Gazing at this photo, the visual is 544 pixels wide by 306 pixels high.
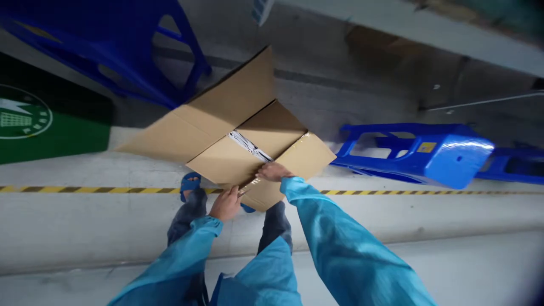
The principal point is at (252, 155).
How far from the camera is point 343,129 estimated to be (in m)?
0.84

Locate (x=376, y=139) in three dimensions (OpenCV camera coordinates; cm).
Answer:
(87.2, -15.4, 93.0)

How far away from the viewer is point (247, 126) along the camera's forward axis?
0.56 metres

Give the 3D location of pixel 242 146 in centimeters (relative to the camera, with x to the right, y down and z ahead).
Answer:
(-4.7, -5.3, 58.0)

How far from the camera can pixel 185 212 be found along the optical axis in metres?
0.48

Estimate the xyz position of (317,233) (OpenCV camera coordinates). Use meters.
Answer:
(0.118, 0.191, 0.243)

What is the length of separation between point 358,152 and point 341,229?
3.129 ft

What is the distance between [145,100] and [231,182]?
568 mm

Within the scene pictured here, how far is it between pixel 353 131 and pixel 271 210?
776 mm

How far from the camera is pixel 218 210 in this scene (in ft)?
1.14

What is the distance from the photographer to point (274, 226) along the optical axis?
564 millimetres

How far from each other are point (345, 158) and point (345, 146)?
98 millimetres

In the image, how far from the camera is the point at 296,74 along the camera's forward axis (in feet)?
2.49

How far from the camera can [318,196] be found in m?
0.31

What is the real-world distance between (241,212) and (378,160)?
0.86 metres

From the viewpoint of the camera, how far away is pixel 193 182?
76.1 cm

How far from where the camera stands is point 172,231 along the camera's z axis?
0.43m

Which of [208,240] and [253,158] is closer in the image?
[208,240]

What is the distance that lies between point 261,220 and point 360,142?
3.386ft
